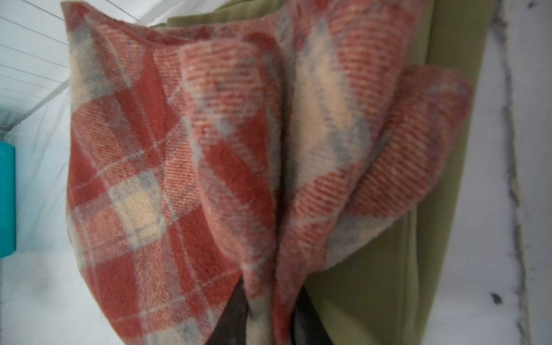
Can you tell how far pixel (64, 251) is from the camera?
Somewhere near 32.8cm.

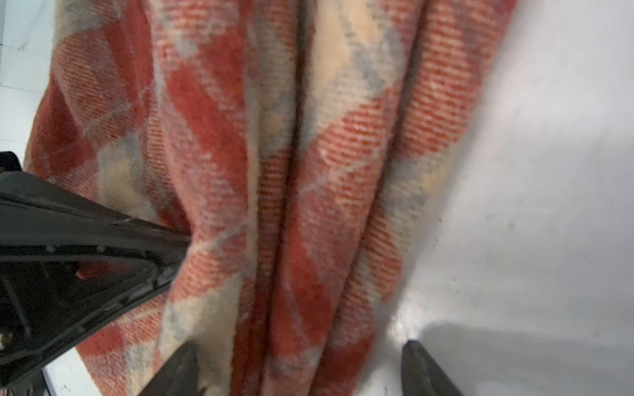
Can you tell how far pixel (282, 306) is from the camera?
Somewhere near 9.6cm.

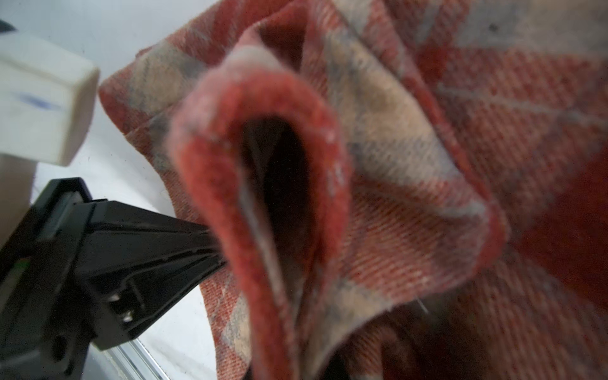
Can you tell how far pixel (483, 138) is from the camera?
Somewhere near 6.0cm.

